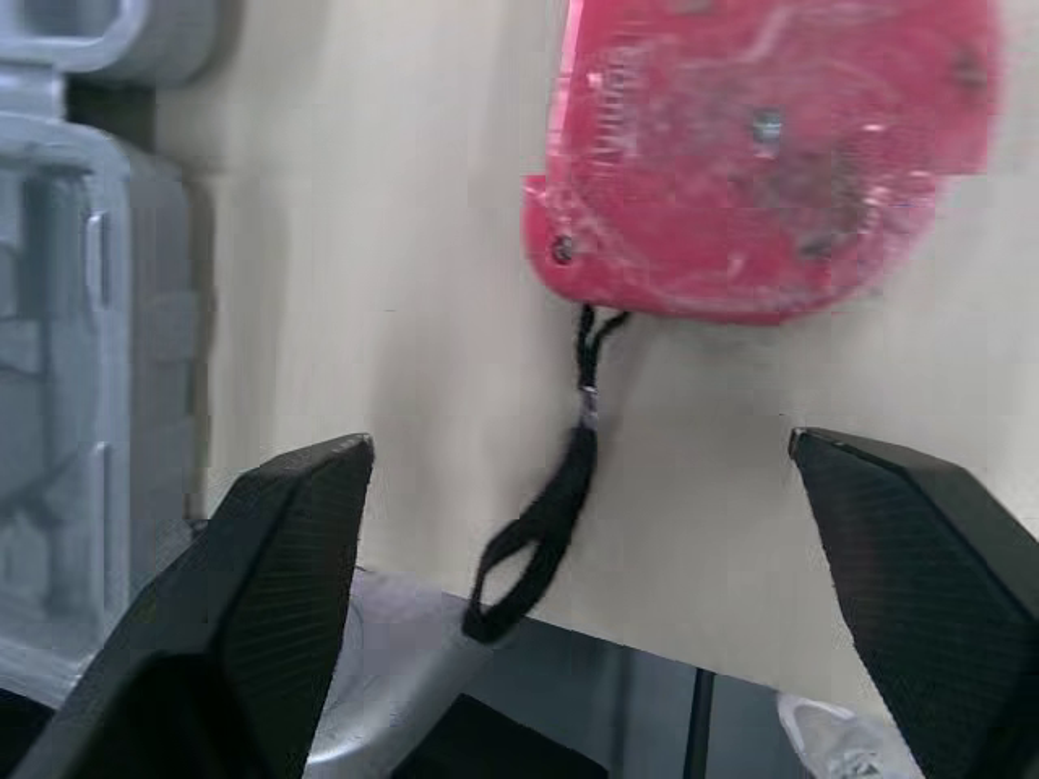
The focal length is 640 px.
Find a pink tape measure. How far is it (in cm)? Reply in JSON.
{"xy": [752, 153], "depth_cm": 8.7}
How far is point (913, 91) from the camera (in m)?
0.081
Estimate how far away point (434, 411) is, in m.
0.123
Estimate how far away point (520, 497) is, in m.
0.120
